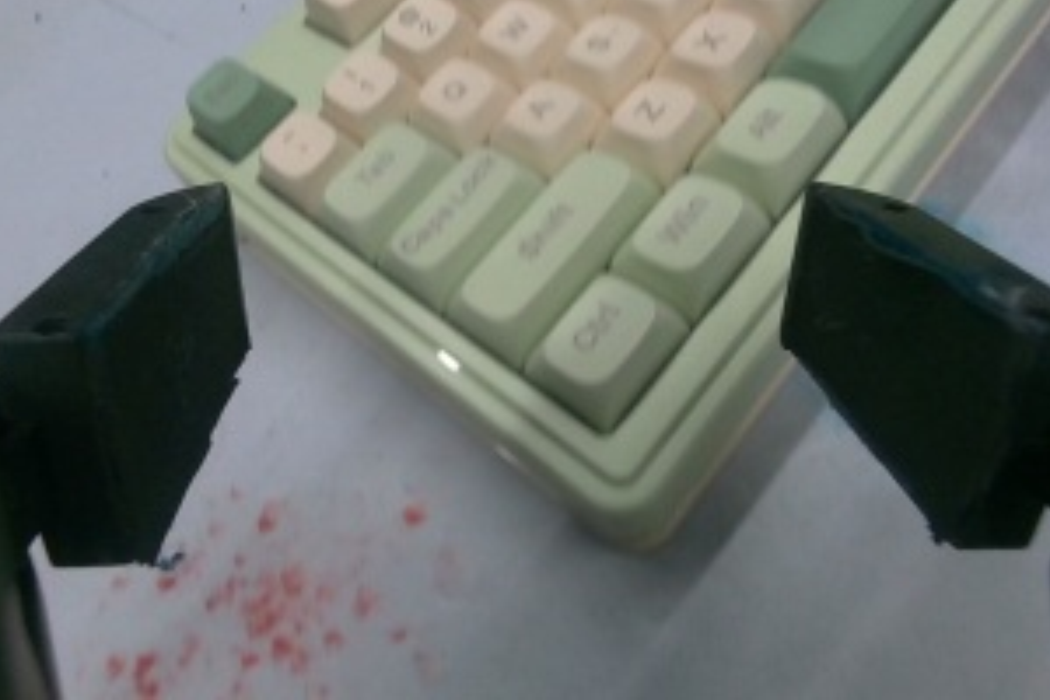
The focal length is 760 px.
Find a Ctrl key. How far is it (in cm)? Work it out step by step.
Pixel: (607, 348)
Opposite edges: (565, 400), (649, 297)
Span in pixels = sqrt((649 - 565)**2 + (400 - 297)**2) = 133 px
Physical span ~ 2.1 cm
Depth = focal length * physical span / span in pixels = 760 * 2.1 / 133 = 12.0 cm
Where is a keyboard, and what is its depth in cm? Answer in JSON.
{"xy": [603, 43], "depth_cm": 14.8}
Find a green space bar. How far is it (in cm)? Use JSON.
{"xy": [859, 36], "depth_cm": 13.2}
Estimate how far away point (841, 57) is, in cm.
13.1
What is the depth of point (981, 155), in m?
0.144
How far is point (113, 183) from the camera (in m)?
0.227
